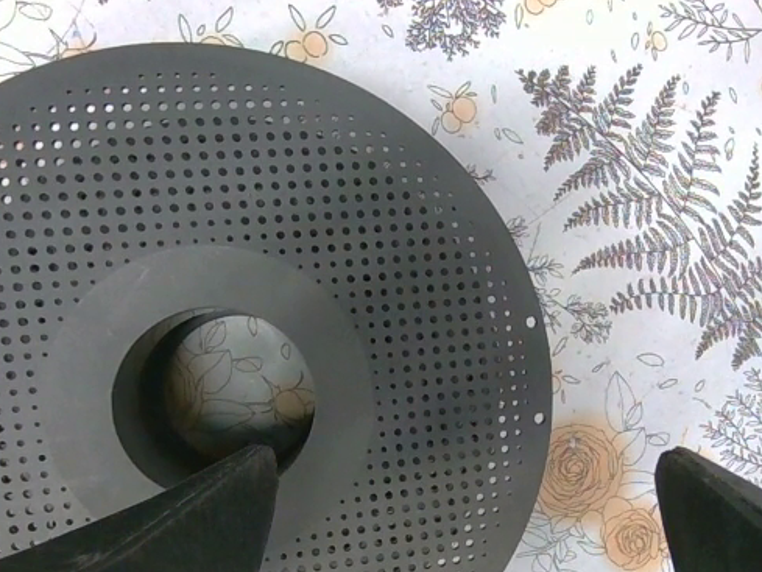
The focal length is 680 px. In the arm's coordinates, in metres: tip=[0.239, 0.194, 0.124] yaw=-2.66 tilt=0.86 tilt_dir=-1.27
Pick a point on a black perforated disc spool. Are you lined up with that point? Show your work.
Black perforated disc spool: at (162, 184)
Spot straight below the gripper: (430, 436)
Error right in the image ≈ -0.075 m
Error up in the image ≈ 0.071 m
Image right, in the arm's axes = (cos(yaw), sin(yaw)) = (cos(-2.66), sin(-2.66)) = (-0.886, -0.463)
Image up, in the arm's axes = (-sin(yaw), cos(yaw)) = (0.463, -0.886)
Move = error right × image right + error up × image up = -0.075 × (-0.886, -0.463) + 0.071 × (0.463, -0.886) = (0.099, -0.028) m
Target = tip + move = (0.239, 0.194) + (0.099, -0.028) = (0.338, 0.166) m
Length of the move = √(0.099² + (-0.028)²) = 0.103 m
Lined up (within 0.02 m)? 0.103 ≥ 0.02, so no
